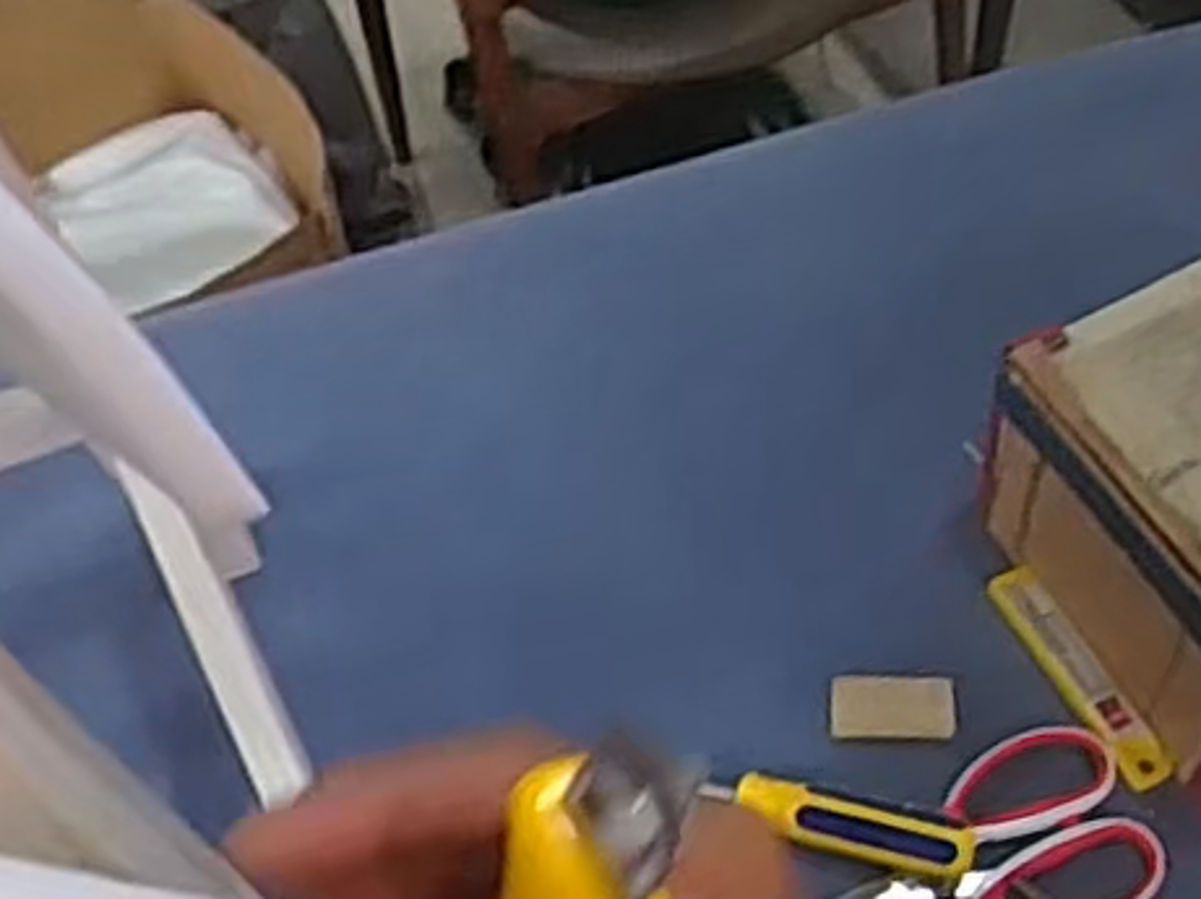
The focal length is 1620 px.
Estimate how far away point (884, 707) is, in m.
0.811
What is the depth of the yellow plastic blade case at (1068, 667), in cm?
81.2
